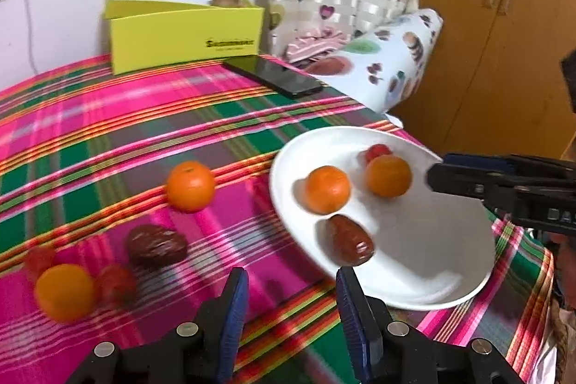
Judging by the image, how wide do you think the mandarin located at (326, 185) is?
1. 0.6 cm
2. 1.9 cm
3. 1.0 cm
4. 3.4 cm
4
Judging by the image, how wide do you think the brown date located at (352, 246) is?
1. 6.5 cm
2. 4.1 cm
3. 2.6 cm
3
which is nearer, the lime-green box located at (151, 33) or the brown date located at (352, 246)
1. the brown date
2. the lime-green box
1
